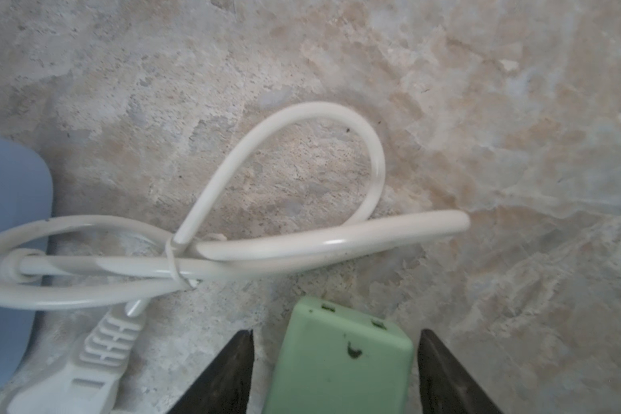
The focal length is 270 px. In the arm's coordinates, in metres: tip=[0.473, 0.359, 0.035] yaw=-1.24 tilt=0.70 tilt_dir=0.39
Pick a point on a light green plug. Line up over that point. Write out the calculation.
Light green plug: at (340, 358)
Where the gripper would land: (325, 346)
Error right in the picture ~ 0.005 m
Error up in the picture ~ 0.000 m
Picture right, in the arm's axes = (cos(yaw), sin(yaw)) = (cos(-1.24), sin(-1.24)) = (0.325, -0.946)
Picture up, in the arm's axes = (-sin(yaw), cos(yaw)) = (0.946, 0.325)
Move = error right * picture right + error up * picture up = 0.005 * (0.325, -0.946) + 0.000 * (0.946, 0.325) = (0.002, -0.005) m
Goal = tip + move = (0.473, 0.359) + (0.002, -0.005) = (0.475, 0.354) m
Length of the move = sqrt(0.002**2 + (-0.005)**2) = 0.005 m
Lined up already (within 0.02 m)? 0.005 < 0.02, so yes
